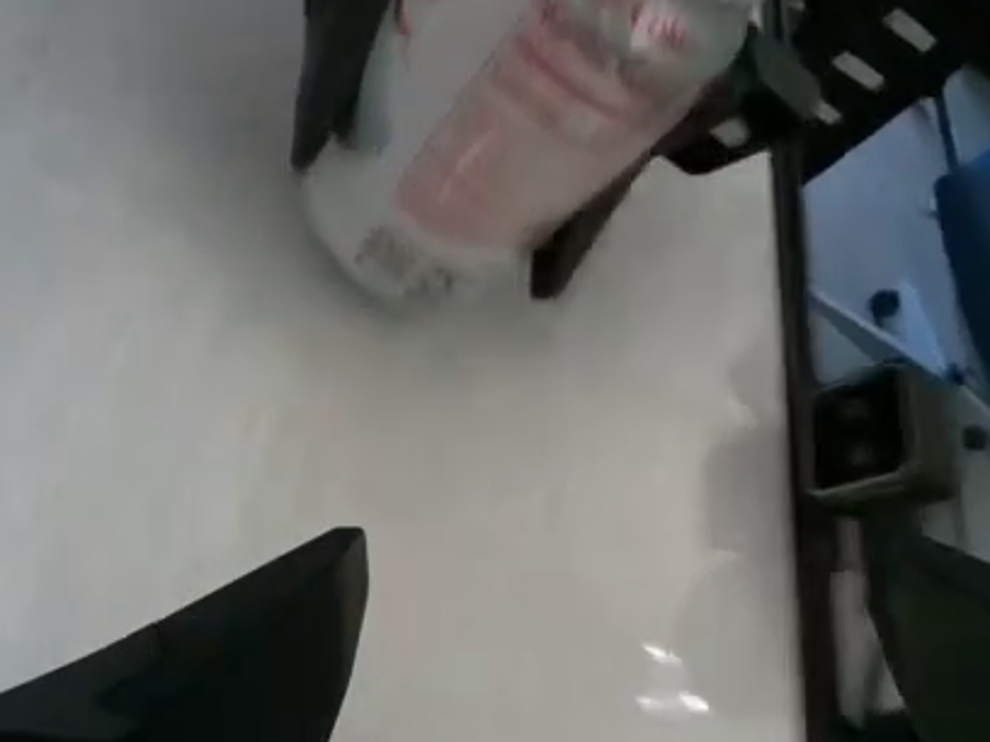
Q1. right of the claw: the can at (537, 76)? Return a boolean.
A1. False

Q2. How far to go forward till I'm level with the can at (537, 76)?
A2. 7.4 cm

